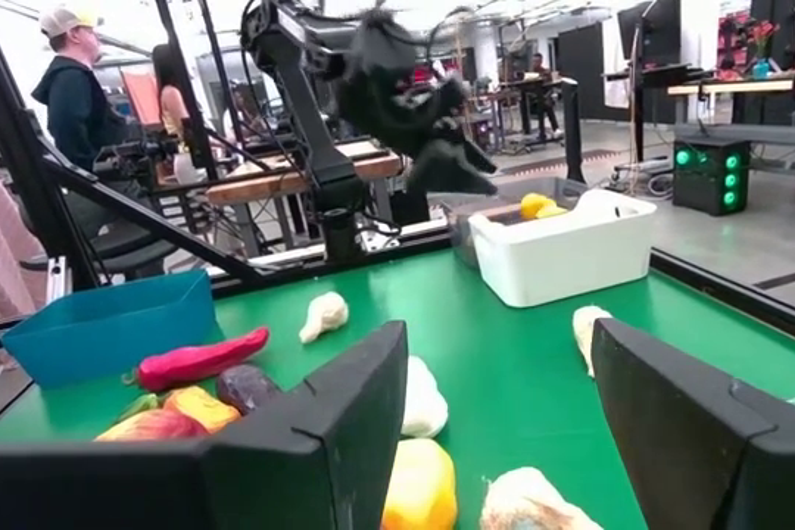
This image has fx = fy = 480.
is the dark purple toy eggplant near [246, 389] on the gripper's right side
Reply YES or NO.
NO
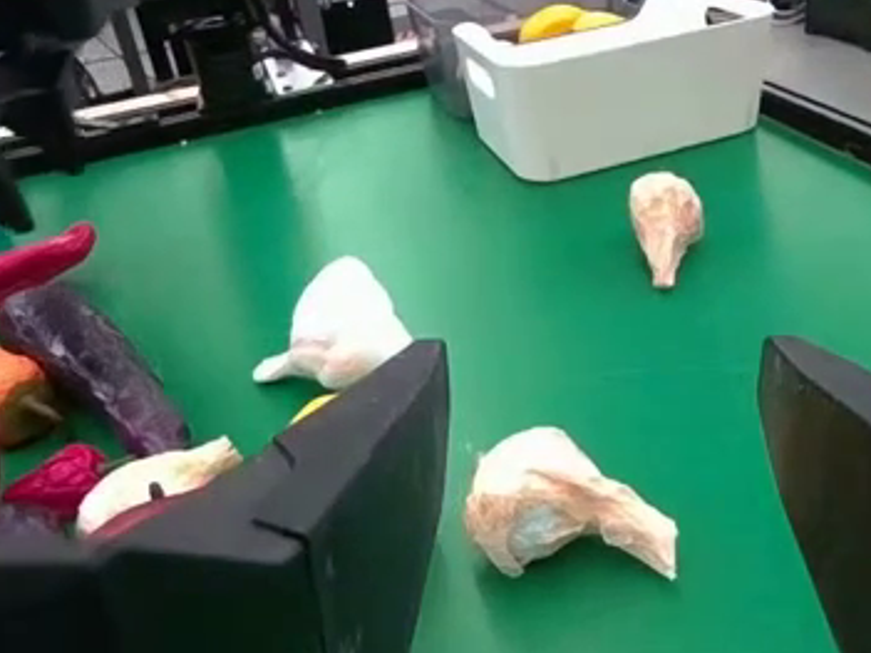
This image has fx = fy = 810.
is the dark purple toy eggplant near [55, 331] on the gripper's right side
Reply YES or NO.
NO
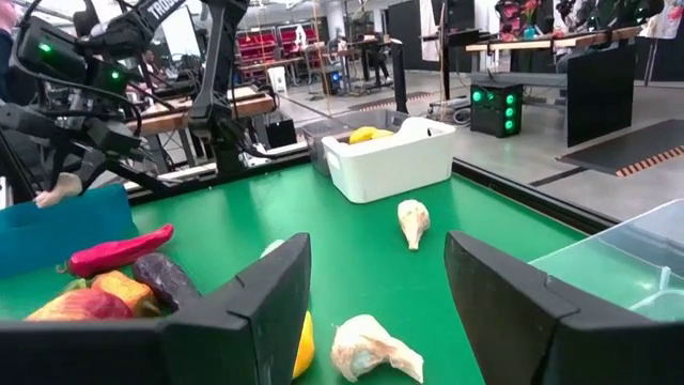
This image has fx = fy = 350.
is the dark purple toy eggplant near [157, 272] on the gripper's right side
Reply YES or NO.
NO
